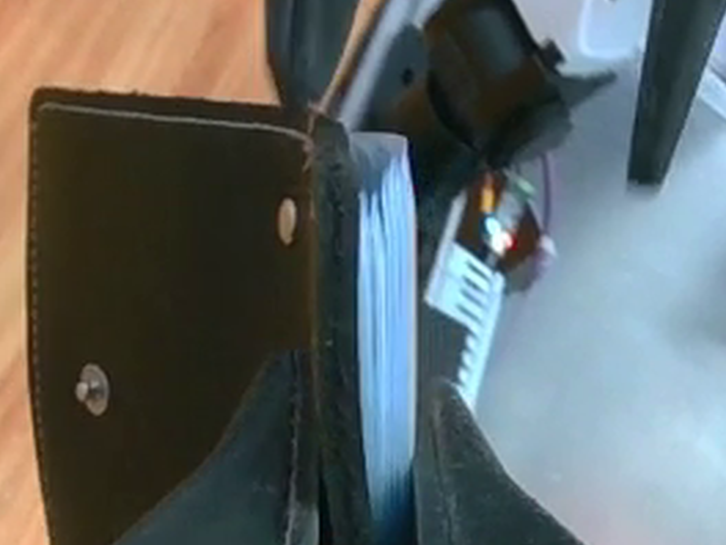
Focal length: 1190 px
I need to know if the point at (290, 480) is closer than 16 centimeters to the camera.
Answer: yes
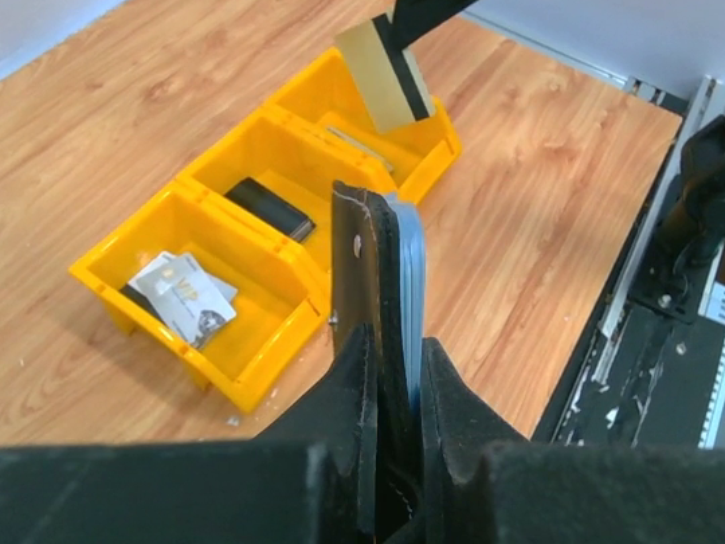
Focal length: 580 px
I need to know if the point at (467, 35) is closer than 100 centimeters to the camera.
Answer: yes
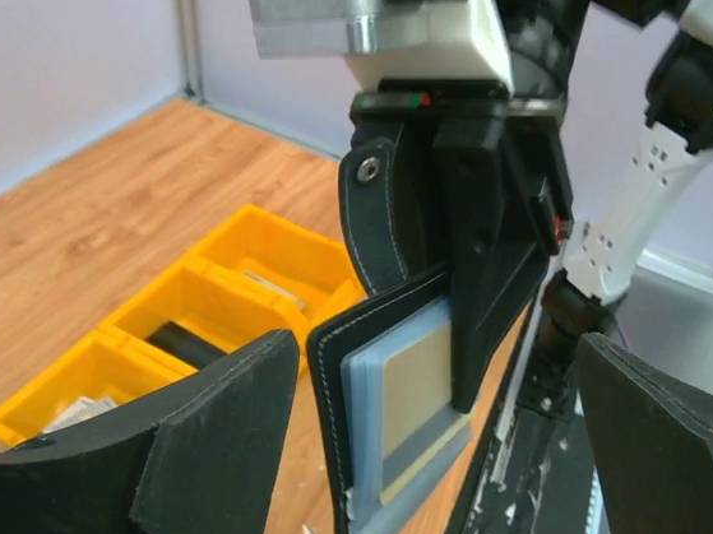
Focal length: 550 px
I need to know if the point at (55, 450) is closer than 10 centimeters to the camera.
Answer: yes
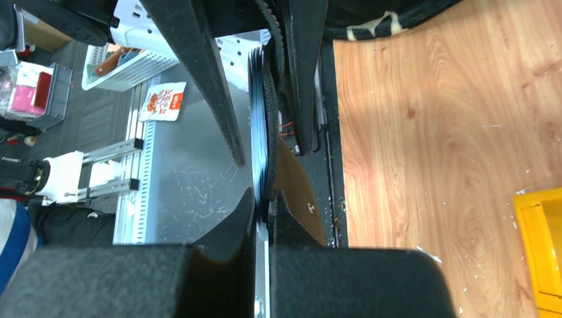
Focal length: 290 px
I need to know if the point at (262, 99) is closer than 20 centimeters to the camera.
Answer: yes
